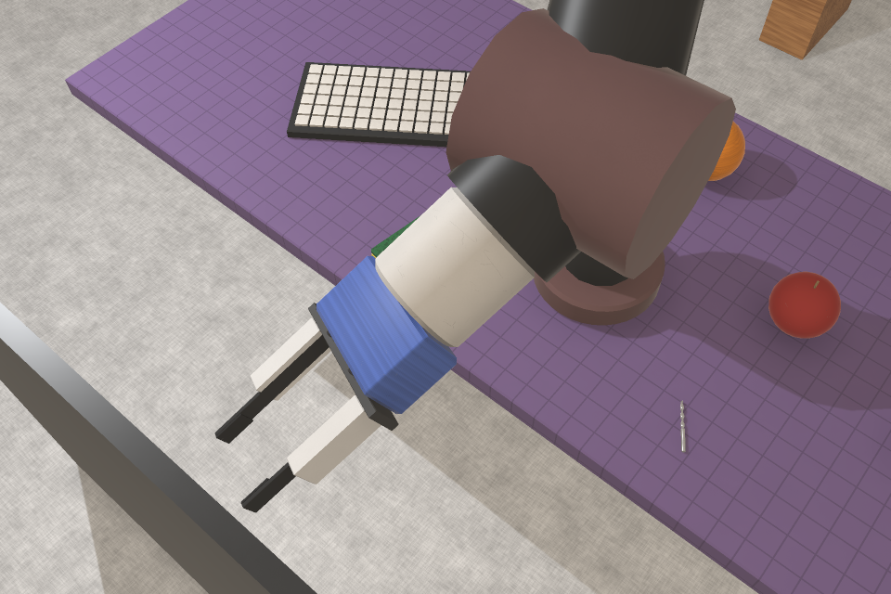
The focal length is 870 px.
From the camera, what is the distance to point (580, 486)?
5.374 ft

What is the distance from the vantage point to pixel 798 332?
899 mm

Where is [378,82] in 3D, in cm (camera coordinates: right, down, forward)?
(-8.8, -28.2, 114.3)

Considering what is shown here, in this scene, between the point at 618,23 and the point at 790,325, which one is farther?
the point at 790,325

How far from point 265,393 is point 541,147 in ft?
0.747

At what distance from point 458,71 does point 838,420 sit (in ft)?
2.068

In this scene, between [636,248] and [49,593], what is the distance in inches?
57.46

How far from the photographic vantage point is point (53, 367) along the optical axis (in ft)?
2.226

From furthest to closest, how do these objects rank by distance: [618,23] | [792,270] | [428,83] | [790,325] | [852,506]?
[428,83]
[792,270]
[790,325]
[852,506]
[618,23]

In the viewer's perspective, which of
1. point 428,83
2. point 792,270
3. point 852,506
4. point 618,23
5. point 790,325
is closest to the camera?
point 618,23

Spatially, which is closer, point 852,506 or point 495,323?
point 852,506

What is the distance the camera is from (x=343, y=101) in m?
1.124

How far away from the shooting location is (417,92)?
1127mm

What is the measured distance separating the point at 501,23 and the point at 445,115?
21.1 centimetres

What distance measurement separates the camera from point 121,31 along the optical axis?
239.5cm

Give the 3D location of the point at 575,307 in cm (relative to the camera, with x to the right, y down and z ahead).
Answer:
(13.8, 1.1, 92.3)

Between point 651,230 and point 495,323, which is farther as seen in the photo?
point 495,323

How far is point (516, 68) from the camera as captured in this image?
0.453 meters

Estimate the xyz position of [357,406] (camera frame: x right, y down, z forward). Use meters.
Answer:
(-0.048, 0.060, 0.481)

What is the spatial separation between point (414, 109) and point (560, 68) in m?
0.682

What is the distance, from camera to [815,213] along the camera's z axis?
3.365 ft

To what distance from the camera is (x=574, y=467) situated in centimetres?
166.0

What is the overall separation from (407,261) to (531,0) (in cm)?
214.6
